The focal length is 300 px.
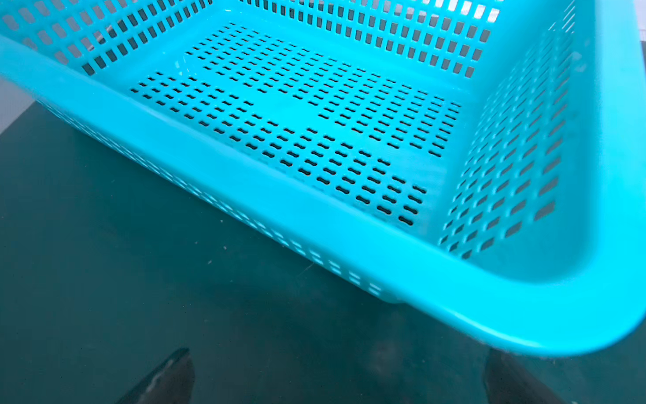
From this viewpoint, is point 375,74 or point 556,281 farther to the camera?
point 375,74

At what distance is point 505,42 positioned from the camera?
0.690ft

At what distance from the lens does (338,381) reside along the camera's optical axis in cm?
13.8

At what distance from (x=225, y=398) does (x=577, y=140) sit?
16.9 cm

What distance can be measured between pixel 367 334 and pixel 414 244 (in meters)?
0.097

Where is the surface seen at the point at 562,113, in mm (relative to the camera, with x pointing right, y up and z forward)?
(92, 32, 109)

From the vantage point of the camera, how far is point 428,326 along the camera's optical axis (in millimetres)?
149

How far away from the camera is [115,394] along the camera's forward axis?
141mm

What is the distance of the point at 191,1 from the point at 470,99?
0.274m

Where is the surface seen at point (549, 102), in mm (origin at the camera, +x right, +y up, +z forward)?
(98, 40, 124)

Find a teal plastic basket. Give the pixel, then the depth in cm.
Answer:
(240,183), 8.2 cm

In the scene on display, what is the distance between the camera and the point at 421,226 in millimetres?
175

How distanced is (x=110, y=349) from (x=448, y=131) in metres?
0.243

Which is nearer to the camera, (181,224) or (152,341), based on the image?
(152,341)

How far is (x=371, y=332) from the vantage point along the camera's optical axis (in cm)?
14.9

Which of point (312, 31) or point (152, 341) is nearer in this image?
point (152, 341)

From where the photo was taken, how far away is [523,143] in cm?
12.8

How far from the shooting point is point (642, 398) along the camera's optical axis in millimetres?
128
